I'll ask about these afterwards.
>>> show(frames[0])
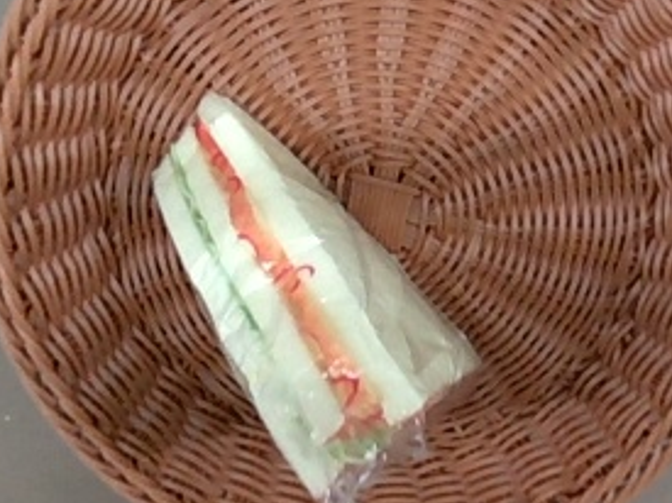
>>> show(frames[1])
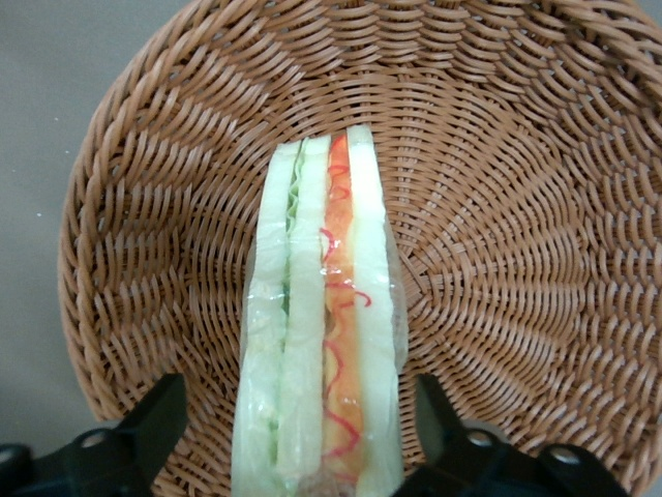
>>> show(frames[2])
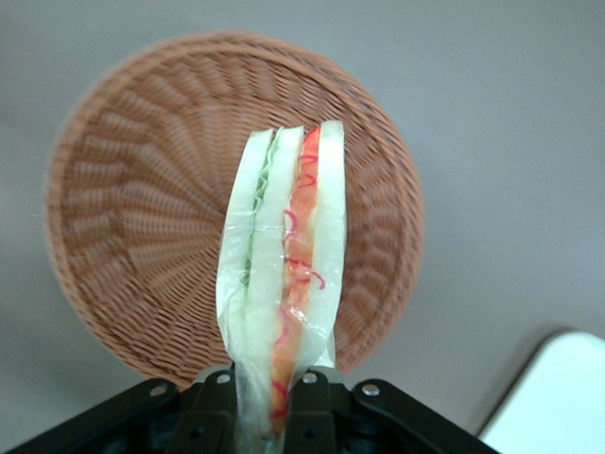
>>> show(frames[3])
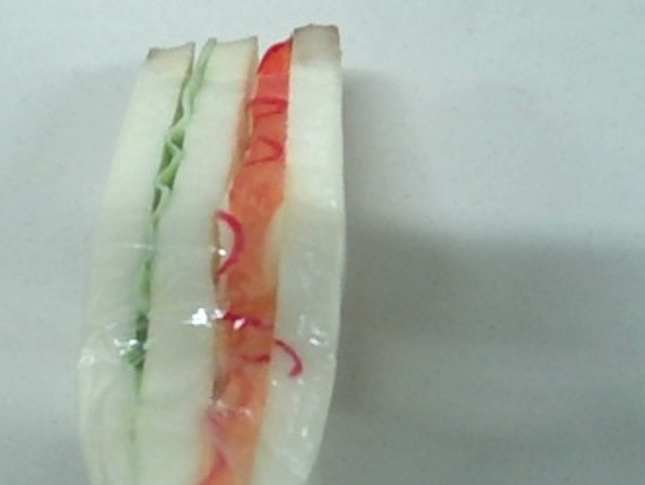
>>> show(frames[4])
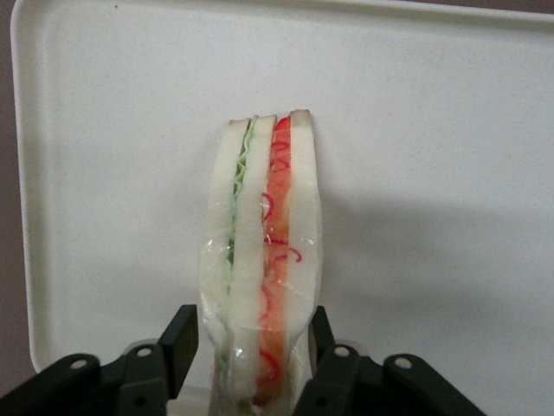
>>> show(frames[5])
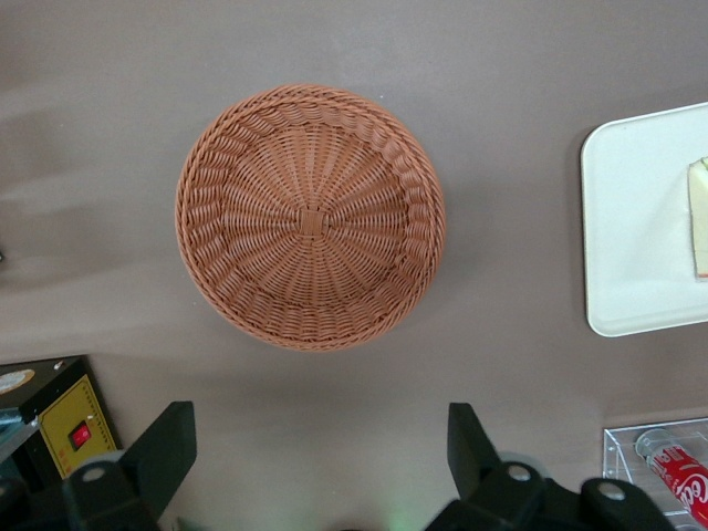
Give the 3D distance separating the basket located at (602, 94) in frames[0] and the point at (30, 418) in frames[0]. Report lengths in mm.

283 mm

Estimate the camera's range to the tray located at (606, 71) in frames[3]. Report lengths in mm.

219 mm

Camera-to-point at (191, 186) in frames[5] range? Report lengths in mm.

455 mm

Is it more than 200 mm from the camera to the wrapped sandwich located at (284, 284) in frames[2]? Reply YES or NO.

NO

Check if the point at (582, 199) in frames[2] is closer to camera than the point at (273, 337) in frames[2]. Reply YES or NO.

NO

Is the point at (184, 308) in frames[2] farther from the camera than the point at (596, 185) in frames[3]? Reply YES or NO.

YES

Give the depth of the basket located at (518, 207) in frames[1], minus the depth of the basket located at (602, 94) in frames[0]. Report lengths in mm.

-159 mm

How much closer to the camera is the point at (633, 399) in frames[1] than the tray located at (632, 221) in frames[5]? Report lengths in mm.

312 mm

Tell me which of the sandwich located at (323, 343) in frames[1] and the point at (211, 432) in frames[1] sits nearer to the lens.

The sandwich located at (323, 343) in frames[1]

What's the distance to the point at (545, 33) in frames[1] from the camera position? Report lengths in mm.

161 mm

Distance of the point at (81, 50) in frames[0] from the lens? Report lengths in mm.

352 mm

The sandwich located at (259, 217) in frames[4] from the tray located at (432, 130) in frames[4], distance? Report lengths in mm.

109 mm

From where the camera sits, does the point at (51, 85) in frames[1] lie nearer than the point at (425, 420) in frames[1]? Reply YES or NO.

NO

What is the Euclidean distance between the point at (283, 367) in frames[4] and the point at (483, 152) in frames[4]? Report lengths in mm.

153 mm

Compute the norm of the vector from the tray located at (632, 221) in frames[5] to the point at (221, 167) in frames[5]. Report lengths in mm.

478 mm

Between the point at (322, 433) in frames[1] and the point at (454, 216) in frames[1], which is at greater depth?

The point at (454, 216) in frames[1]

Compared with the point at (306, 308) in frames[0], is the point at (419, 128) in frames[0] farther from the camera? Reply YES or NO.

YES

